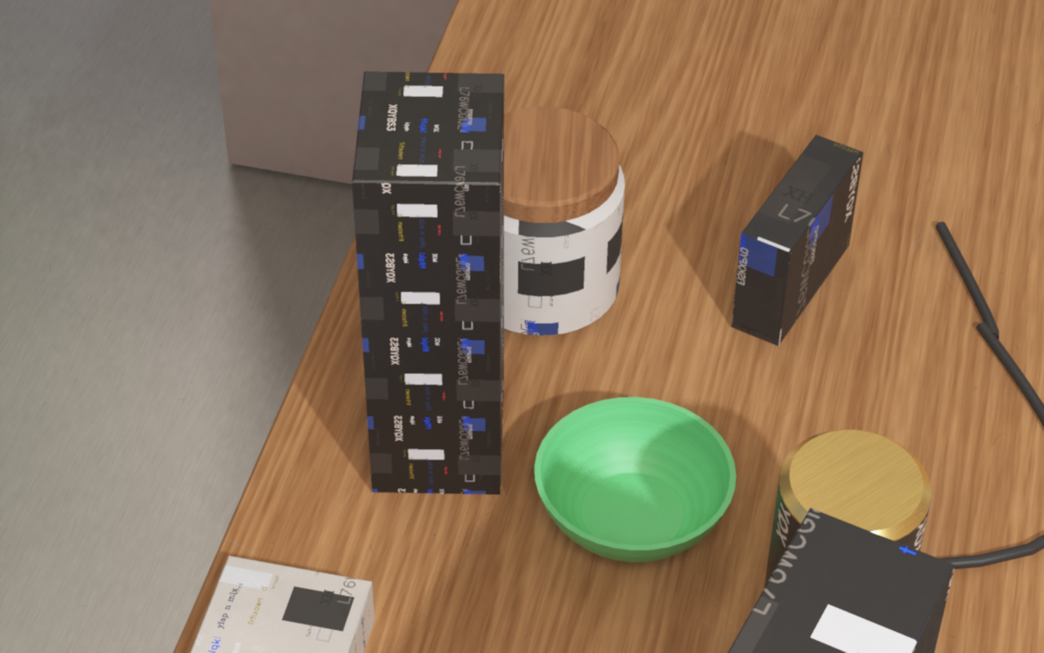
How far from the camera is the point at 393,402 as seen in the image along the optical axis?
1059 mm

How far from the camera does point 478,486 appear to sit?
110.2cm

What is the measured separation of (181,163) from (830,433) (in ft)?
5.333

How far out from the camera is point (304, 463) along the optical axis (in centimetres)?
112.1

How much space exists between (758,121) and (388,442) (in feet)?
1.178

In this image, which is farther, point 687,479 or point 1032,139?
point 1032,139

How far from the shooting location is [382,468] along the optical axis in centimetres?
109.4

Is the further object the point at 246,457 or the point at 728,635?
the point at 246,457

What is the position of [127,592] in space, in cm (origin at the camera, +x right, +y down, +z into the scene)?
(-37.1, 25.0, 206.9)

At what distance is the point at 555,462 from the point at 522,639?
0.096 m

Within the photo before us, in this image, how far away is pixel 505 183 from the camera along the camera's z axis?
1.126m

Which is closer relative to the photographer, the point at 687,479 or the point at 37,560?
the point at 687,479

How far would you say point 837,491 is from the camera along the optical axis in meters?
0.951

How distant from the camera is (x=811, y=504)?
0.946 meters

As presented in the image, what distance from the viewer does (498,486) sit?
110.2 centimetres

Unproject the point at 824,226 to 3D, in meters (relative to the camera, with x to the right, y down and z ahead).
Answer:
(0.161, -0.053, 1.171)

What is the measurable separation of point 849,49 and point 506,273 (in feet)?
1.083
